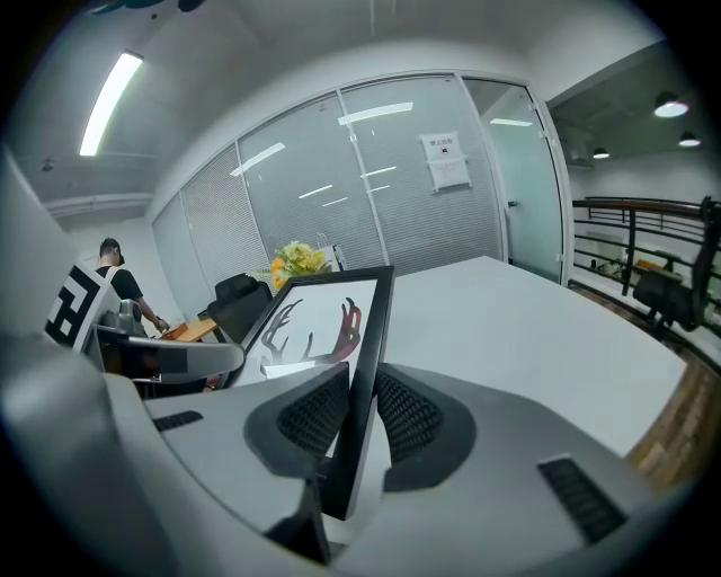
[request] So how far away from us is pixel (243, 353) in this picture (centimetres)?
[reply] Roughly 13.5 centimetres.
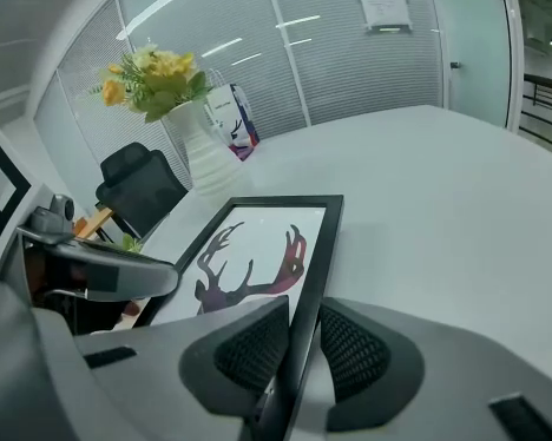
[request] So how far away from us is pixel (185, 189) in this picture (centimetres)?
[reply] Roughly 122.3 centimetres.
